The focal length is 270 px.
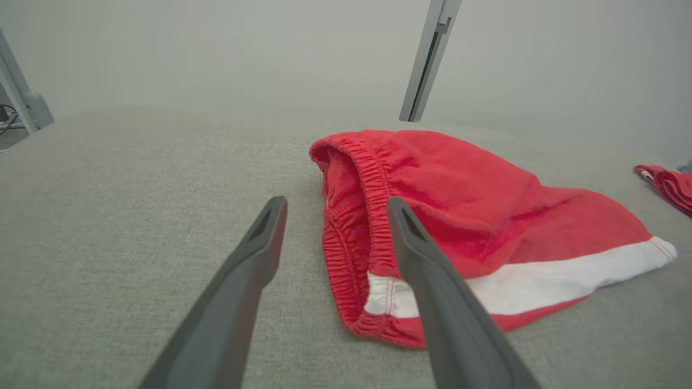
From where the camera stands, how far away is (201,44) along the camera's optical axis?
0.59 meters

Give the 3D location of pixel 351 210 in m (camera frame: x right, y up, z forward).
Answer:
(0.004, -0.015, 0.171)

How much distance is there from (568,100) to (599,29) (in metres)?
0.18

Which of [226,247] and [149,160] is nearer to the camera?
[226,247]

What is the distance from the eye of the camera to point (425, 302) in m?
0.07

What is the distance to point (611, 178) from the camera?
34.9 centimetres

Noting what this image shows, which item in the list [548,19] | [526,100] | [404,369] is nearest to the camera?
[404,369]

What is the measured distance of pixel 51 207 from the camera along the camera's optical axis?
8.00 inches

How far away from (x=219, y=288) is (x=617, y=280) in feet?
0.96

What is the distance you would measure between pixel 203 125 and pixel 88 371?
28.1 centimetres

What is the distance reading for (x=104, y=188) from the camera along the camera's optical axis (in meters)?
0.22

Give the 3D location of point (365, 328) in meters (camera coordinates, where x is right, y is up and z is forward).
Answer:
(0.012, -0.078, 0.144)

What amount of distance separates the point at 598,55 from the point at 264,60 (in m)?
0.85

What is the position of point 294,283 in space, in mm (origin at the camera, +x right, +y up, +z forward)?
(-33, -64, 175)

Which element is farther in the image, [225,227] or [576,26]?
[576,26]

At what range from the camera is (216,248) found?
18.9 cm

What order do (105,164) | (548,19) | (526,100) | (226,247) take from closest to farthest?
(226,247), (105,164), (548,19), (526,100)

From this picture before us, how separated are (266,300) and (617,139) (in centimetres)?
112.6

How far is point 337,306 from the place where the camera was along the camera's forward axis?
161 mm

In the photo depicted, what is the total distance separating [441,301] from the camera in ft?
0.21

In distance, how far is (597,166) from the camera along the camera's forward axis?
376 mm

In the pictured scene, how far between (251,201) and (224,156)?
0.08 m

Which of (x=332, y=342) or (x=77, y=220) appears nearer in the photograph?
(x=332, y=342)
